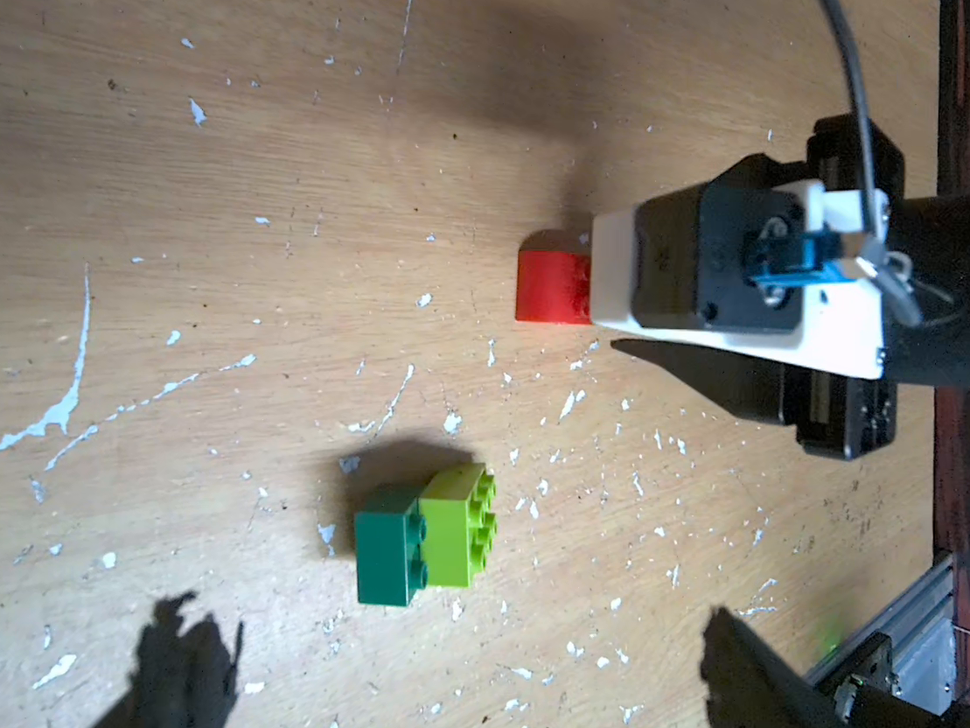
If the hand keeps moving straight where it points, how far until the fingertips are level with the dark green brick at (388, 545) (m)? Just the number.
0.091
Lateral offset direction of the dark green brick at (388, 545) relative to the TCP: left or right?
left
